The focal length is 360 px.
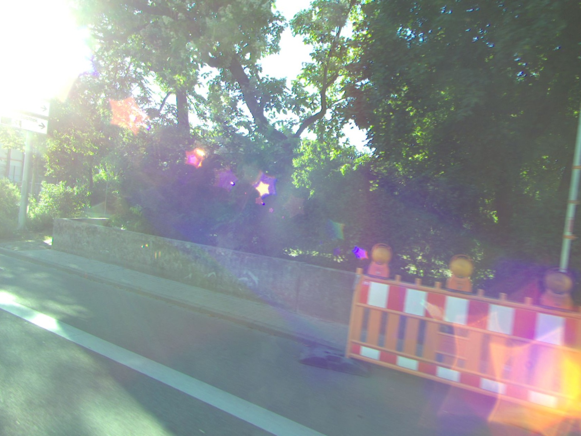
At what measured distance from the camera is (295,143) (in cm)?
863

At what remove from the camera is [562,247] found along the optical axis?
5.29 m

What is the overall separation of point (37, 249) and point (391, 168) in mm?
8943

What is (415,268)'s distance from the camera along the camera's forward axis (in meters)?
6.63

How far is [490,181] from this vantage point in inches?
268

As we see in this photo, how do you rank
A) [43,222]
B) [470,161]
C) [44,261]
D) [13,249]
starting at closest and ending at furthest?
[470,161] → [44,261] → [13,249] → [43,222]

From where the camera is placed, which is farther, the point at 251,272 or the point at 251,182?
the point at 251,182

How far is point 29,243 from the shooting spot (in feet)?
32.4

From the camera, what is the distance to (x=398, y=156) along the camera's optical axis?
23.5 ft

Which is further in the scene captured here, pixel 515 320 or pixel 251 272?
pixel 251 272

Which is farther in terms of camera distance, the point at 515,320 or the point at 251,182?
the point at 251,182

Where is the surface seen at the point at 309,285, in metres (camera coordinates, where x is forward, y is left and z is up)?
(5.71, -0.30, -1.04)

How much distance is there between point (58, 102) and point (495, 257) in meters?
17.8

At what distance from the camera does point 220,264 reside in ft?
21.7

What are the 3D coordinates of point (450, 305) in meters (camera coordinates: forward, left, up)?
(3.63, -1.63, -0.86)

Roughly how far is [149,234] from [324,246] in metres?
4.46

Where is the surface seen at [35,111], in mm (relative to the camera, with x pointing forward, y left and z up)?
(11796, 8248, 3297)

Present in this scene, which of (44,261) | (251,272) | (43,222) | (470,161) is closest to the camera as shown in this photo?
(251,272)

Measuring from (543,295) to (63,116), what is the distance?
52.1ft

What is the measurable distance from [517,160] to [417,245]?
2864 millimetres

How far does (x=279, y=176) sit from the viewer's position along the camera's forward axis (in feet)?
32.2

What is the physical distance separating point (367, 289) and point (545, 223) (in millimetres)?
3685

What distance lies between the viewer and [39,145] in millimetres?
14513
